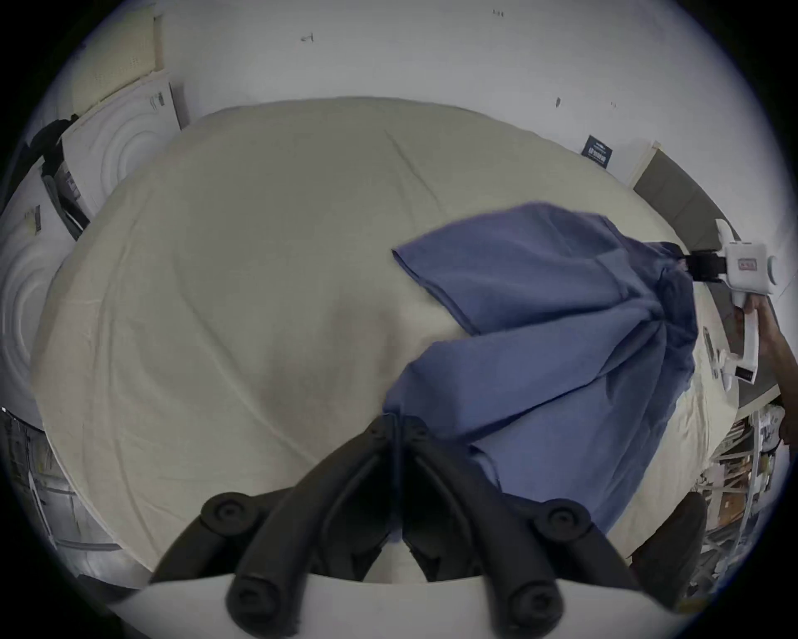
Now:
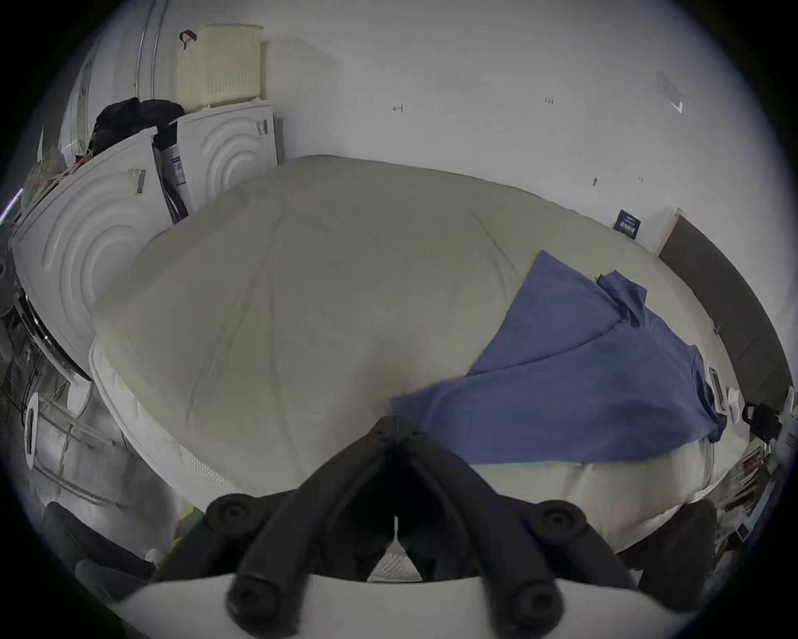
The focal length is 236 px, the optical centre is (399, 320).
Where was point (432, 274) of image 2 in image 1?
[285, 243]
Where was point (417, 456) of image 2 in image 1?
on the gripper
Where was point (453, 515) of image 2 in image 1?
on the gripper
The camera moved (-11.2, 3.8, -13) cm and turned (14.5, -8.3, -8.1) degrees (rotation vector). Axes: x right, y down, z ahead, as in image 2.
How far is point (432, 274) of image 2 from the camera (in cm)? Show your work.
Same point in image 1: (285, 243)
Lens distortion: too large to triangulate
Estimated depth ≈ 33.6 cm
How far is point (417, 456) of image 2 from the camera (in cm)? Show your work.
Same point in image 1: it moves with the camera, so can't triangulate
Estimated depth ≈ 7.7 cm
